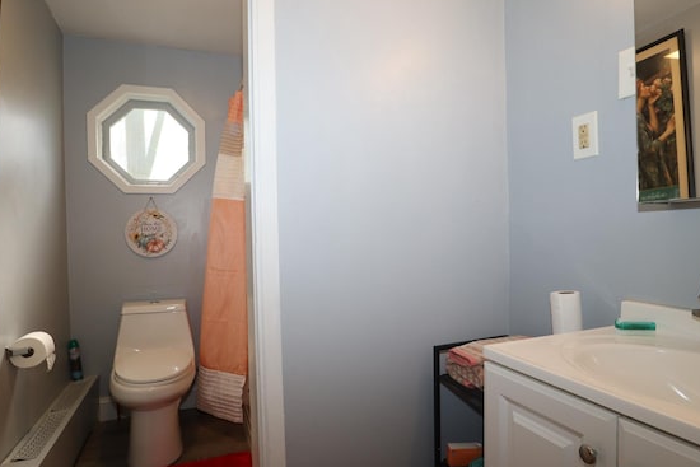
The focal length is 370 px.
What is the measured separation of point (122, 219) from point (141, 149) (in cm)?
50

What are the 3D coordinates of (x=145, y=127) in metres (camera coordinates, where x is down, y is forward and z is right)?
(-0.74, 2.60, -1.43)

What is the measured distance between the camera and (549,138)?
1.27m

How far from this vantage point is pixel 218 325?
7.40ft

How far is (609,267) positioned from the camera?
3.57ft

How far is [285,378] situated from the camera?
116cm

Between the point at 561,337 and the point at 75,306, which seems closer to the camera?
the point at 561,337

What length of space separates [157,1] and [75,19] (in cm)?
57

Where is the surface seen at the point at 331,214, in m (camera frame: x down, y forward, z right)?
(-0.06, 1.22, -0.06)

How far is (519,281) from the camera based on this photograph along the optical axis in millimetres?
1413

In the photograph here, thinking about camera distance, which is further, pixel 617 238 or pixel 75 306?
pixel 75 306

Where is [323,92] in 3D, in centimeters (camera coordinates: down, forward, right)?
(-46, 122, -9)

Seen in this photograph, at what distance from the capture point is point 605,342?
0.87 metres

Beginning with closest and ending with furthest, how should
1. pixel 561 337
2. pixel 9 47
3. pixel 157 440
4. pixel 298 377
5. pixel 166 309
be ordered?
1. pixel 561 337
2. pixel 298 377
3. pixel 9 47
4. pixel 157 440
5. pixel 166 309

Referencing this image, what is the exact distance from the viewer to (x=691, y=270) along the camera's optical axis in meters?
0.90

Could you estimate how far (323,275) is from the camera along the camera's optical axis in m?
1.21

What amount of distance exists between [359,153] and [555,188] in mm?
674

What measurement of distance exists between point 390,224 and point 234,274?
1.29 meters

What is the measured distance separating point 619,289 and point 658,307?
0.11 metres

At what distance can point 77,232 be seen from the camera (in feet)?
7.94

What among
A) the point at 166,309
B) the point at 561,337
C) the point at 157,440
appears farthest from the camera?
the point at 166,309

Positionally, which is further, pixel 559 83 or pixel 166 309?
pixel 166 309

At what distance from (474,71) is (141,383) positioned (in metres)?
2.10
